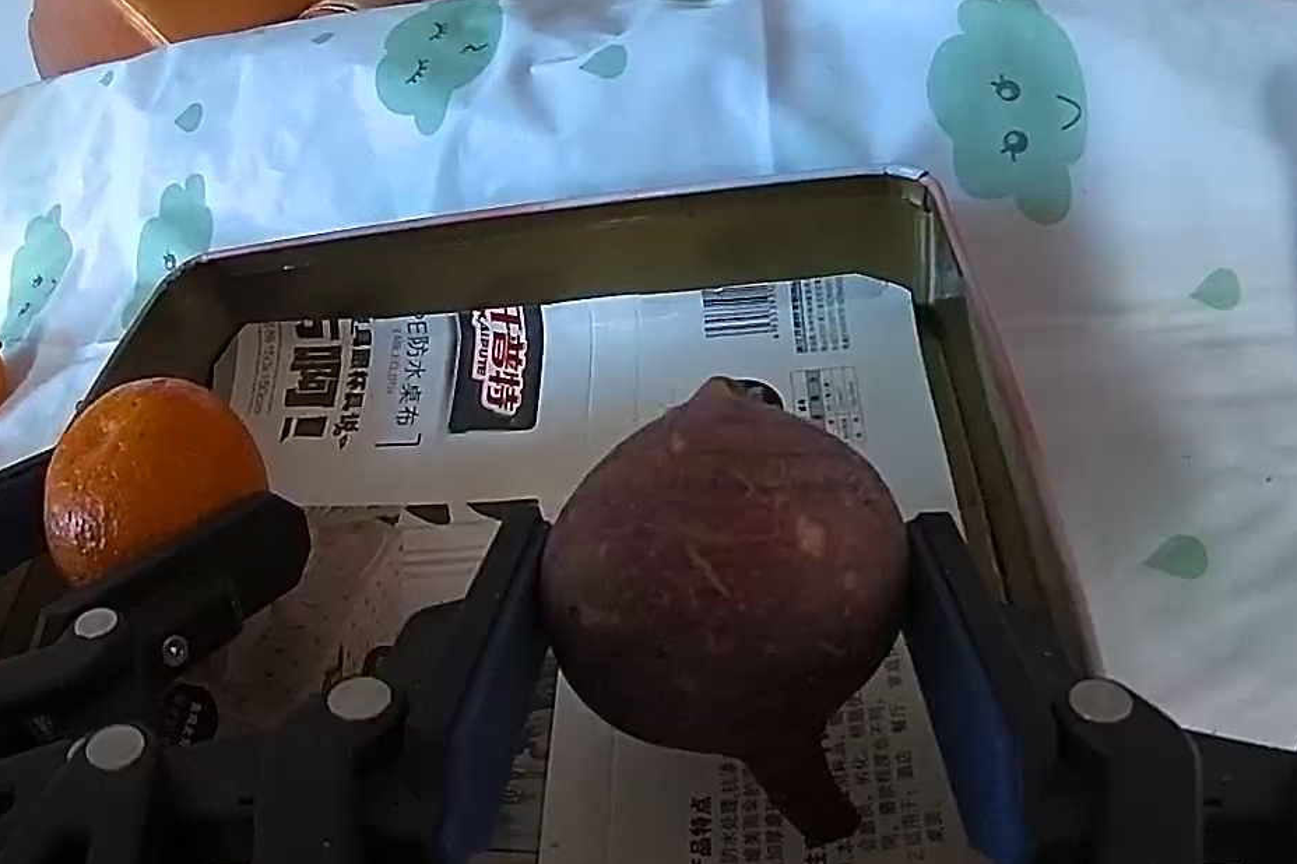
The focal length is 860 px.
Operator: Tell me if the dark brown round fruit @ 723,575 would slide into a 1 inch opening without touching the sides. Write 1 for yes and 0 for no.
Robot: 0
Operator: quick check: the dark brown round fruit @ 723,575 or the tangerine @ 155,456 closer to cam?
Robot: the dark brown round fruit
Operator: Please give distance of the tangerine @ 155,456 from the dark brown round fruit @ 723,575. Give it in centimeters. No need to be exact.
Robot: about 10 centimeters
